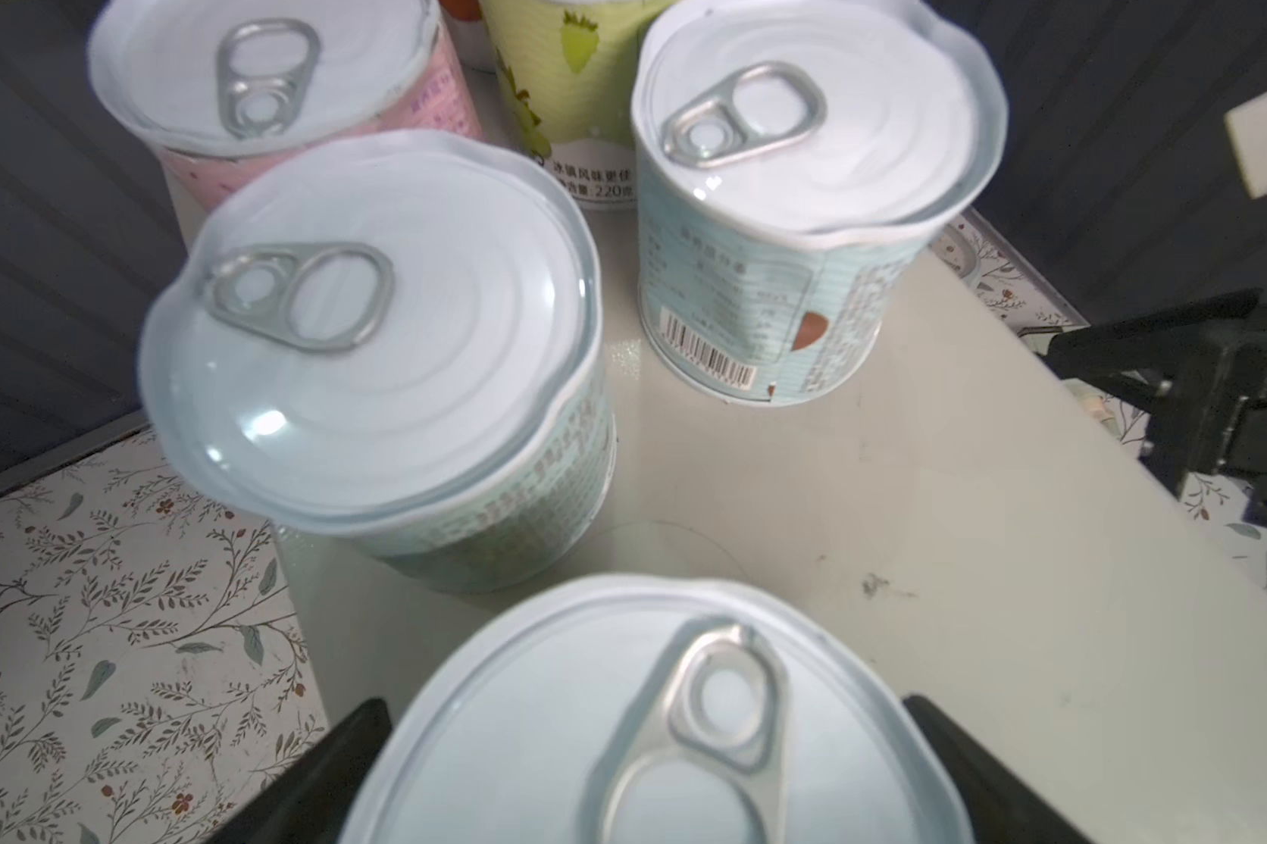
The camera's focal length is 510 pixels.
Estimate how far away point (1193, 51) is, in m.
0.44
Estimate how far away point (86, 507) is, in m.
0.50
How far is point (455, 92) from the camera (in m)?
0.13
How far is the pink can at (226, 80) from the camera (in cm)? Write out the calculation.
Physical size ≈ 7.0 cm
Edge pixels: (110, 111), (442, 24)
Apparent size = sqrt((442 - 110)^2 + (111 - 24)^2) = 343 px
Depth = focal length * physical size / apparent size = 510 * 7.0 / 343 = 10.4 cm
